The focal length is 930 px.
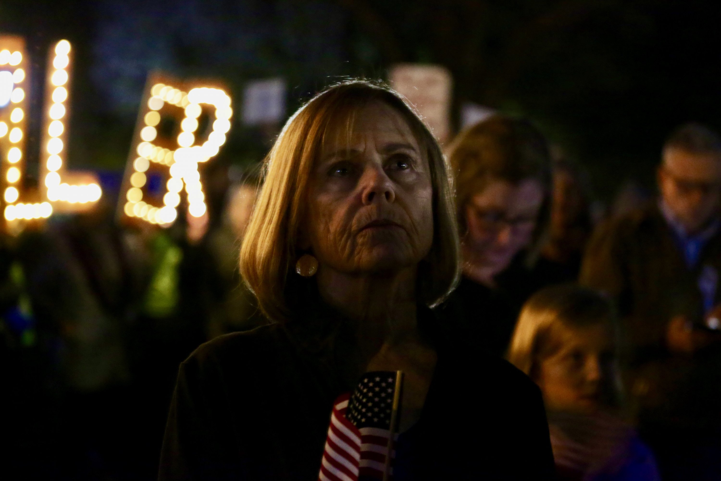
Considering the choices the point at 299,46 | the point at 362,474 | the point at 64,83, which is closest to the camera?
the point at 362,474

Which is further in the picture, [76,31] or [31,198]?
[76,31]

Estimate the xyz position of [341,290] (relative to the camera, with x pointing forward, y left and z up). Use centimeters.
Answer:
(189, 4, -10)

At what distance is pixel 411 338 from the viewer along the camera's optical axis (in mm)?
1936

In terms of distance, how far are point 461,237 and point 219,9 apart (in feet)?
59.5

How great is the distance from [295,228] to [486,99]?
12.2 m

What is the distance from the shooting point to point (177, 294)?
28.1ft

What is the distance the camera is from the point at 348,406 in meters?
1.66

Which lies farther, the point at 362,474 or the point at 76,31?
the point at 76,31

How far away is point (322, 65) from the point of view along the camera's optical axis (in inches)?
740

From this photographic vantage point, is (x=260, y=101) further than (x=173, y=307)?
Yes

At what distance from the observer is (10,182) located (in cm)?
414

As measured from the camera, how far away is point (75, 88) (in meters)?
20.7

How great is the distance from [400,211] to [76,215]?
6523mm

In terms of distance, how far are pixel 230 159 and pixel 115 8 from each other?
4.87 meters

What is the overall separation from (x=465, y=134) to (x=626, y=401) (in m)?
1.20

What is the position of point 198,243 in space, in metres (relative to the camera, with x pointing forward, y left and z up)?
(8.67, 1.51, -0.03)

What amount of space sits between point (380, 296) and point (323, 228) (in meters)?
0.18

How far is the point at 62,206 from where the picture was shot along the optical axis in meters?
5.82

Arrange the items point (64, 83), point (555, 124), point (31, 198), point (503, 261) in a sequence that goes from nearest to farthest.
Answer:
point (503, 261) < point (31, 198) < point (64, 83) < point (555, 124)

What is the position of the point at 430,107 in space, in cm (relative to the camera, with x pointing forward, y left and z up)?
(827, -62, 118)

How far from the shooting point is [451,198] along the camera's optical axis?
82.0 inches

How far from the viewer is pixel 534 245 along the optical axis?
3.70 meters
